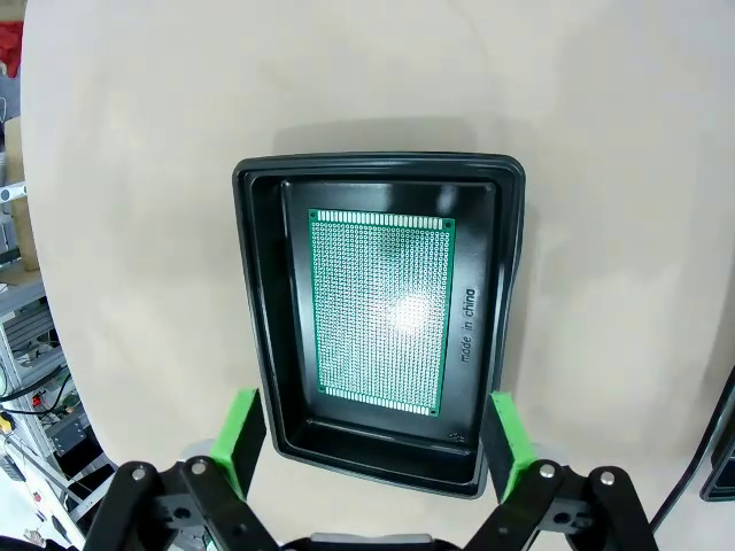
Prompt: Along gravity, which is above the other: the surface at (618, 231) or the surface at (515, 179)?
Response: surface at (515, 179)

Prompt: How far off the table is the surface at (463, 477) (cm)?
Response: 2.4

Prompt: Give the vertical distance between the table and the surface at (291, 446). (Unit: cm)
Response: 2.6

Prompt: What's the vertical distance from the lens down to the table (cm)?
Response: 20.2

